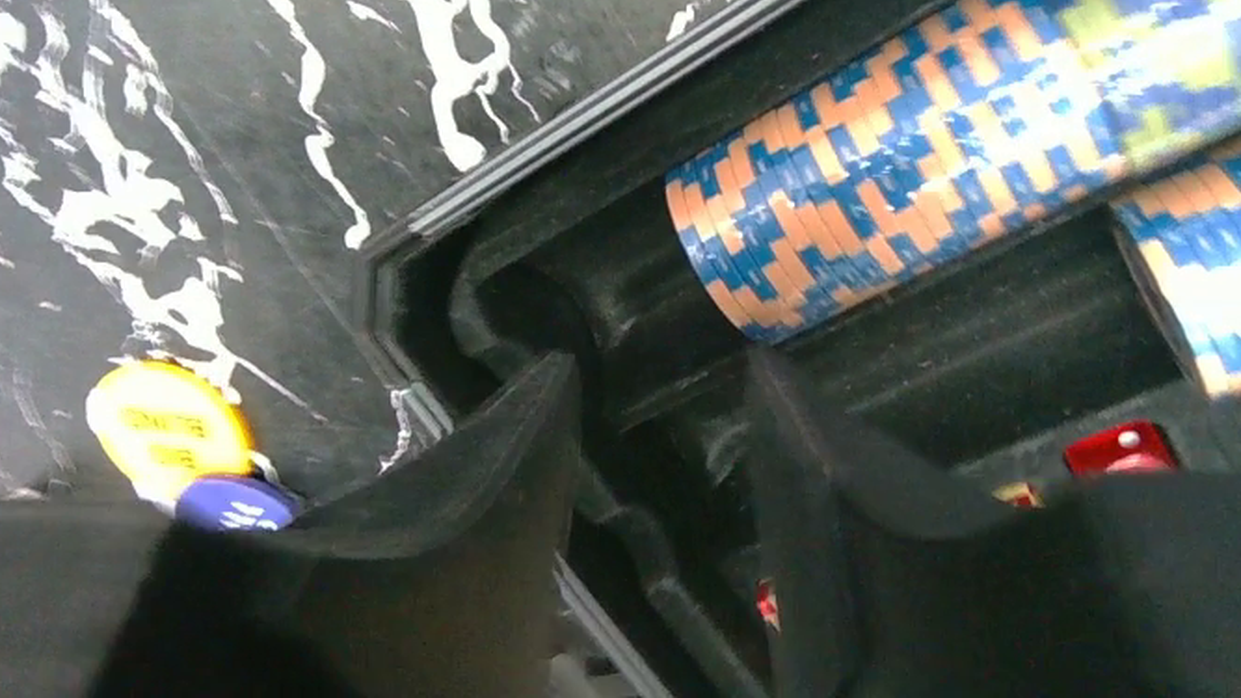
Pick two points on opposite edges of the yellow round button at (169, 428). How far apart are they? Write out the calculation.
Actual size ≈ 4.0 cm
Edges: (129, 363), (199, 477)
Size in the image = √((199 − 129)² + (477 − 363)²) = 134 px
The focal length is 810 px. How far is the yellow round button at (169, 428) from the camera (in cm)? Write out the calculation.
Distance = focal length × actual size / size in the image = 810 × 4.0 / 134 = 24.2 cm
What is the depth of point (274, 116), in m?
0.19
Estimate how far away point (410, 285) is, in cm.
14.9
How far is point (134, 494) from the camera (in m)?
0.26
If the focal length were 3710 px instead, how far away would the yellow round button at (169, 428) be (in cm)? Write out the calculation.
Distance = focal length × actual size / size in the image = 3710 × 4.0 / 134 = 110.7 cm
